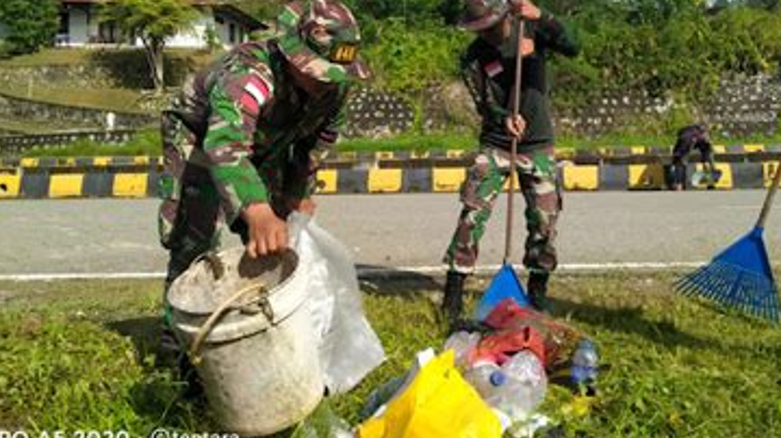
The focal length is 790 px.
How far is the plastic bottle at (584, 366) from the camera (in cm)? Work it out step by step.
Edge pixels: (588, 338), (579, 393)
Real span ≈ 21.4 cm
Span in the image = √((588 - 579)² + (393 - 338)²) = 56 px
Distance from the camera = focal length · real span / span in the image = 790 · 21.4 / 56 = 301.9 cm
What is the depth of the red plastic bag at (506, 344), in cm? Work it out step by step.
Edge pixels: (466, 357), (546, 358)
Real span ≈ 31.6 cm
Span in the image = √((546 - 466)² + (358 - 357)²) = 80 px
Distance from the camera = focal length · real span / span in the image = 790 · 31.6 / 80 = 312.1 cm
